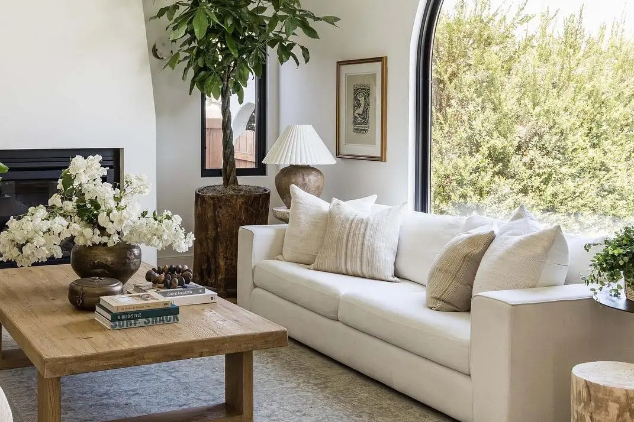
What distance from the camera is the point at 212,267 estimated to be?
5.69 metres

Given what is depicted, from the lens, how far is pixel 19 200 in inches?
214

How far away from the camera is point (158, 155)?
6.45m

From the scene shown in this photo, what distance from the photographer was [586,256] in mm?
3497

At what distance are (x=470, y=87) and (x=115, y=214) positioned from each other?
239 cm

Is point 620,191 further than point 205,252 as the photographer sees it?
No

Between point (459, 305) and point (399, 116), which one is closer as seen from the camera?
point (459, 305)

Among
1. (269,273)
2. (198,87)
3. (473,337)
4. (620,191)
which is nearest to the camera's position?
(473,337)

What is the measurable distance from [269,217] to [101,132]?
175cm

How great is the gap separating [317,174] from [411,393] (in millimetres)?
2423

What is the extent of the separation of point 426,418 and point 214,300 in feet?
3.30

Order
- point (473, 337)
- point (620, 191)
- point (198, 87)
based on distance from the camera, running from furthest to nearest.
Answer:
point (198, 87), point (620, 191), point (473, 337)

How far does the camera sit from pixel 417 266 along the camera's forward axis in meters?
4.30

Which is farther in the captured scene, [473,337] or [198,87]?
[198,87]

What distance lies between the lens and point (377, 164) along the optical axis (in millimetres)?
5573

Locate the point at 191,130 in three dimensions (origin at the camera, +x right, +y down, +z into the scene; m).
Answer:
(-1.00, -0.64, 6.58)

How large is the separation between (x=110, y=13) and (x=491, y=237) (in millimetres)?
3225

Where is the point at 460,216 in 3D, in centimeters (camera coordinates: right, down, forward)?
(84, 3, 494)

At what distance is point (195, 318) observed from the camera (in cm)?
324

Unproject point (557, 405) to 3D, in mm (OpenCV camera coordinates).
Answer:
(887, 721, 3118)

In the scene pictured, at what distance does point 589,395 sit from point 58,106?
3.97 metres

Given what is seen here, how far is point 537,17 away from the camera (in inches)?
173

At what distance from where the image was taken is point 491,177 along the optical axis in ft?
15.5
